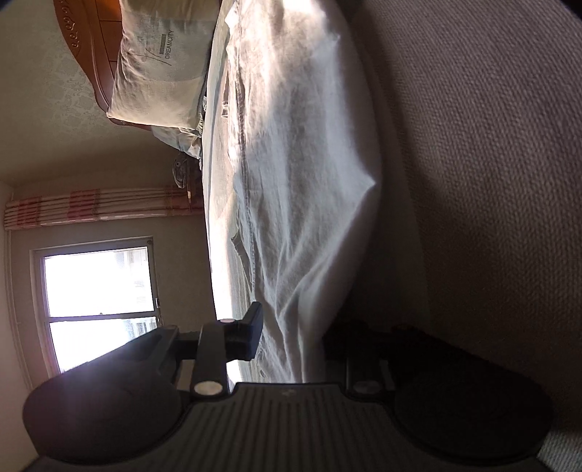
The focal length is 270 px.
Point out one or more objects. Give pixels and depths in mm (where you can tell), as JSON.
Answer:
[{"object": "white garment", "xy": [302, 174]}, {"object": "pillow", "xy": [160, 62], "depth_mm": 613}]

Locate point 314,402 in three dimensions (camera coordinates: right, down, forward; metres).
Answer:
(0.006, 0.039, 0.056)

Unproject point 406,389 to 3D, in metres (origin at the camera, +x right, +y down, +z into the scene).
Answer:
(0.029, 0.037, 0.055)

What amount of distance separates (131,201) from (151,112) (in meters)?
1.582

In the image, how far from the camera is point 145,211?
2150 millimetres

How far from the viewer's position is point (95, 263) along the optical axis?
217.3 cm

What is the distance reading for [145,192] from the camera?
2.180 metres

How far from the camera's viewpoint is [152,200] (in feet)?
7.183

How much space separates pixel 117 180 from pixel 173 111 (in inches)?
69.99

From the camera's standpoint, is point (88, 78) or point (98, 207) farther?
point (98, 207)

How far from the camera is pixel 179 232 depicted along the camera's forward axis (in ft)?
7.665

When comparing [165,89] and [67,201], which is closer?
[165,89]

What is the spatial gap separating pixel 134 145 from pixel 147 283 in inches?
51.33

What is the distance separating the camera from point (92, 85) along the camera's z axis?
94.8cm

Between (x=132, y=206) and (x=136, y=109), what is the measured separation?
5.157 feet

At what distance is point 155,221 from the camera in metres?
2.288

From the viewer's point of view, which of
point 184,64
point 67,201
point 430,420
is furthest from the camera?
point 67,201

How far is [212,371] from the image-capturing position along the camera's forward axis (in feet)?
0.217
